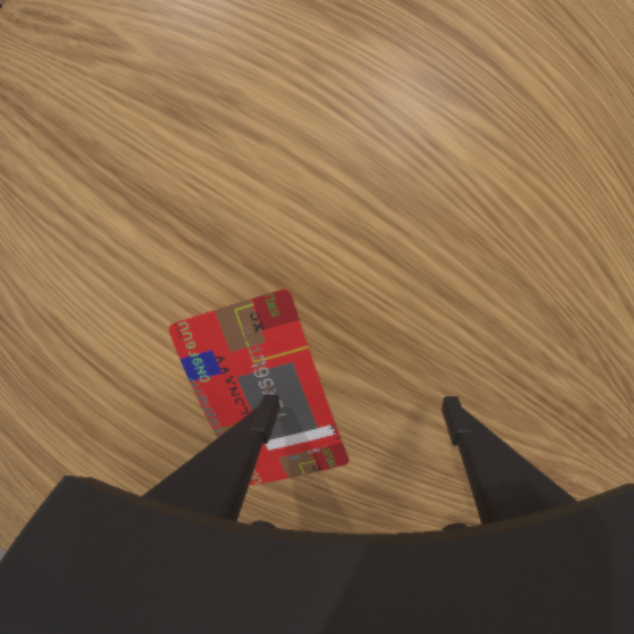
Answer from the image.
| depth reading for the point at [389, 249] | 0.115 m |
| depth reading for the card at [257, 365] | 0.125 m |
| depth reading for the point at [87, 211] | 0.110 m |
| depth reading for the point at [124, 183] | 0.108 m |
